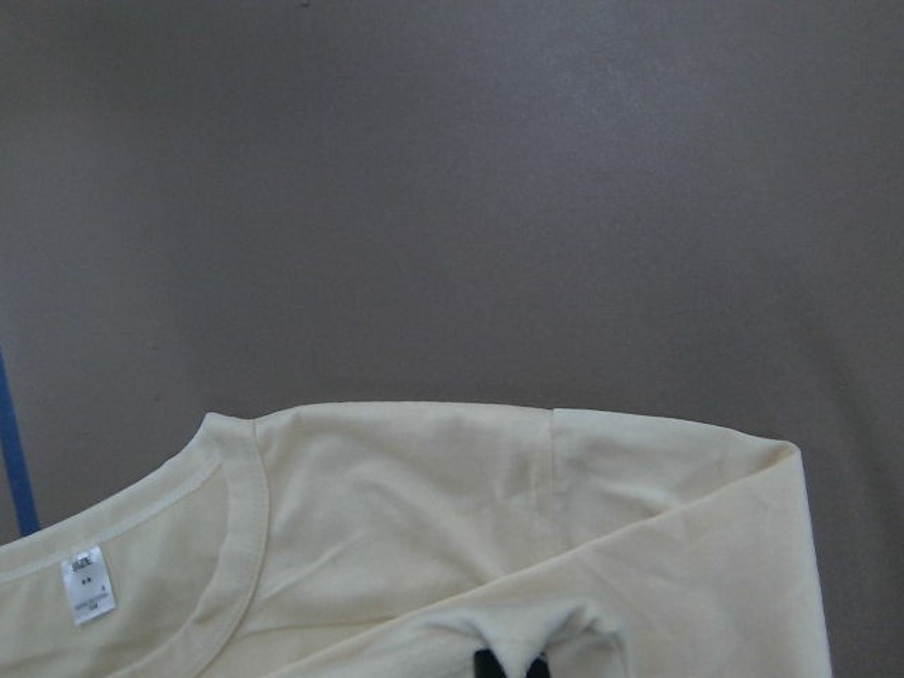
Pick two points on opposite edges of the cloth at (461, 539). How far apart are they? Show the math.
Actual size ≈ 30.8 cm
Endpoints: (19, 539), (811, 539)
Apparent size = 811 - 19 = 792 px
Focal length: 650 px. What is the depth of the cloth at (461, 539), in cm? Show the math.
Depth = focal length * actual size / apparent size = 650 * 30.8 / 792 = 25.3 cm
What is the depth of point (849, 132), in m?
0.225
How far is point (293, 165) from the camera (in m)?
0.269
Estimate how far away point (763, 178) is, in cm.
22.9
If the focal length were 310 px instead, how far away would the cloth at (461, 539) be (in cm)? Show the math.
Depth = focal length * actual size / apparent size = 310 * 30.8 / 792 = 12.1 cm
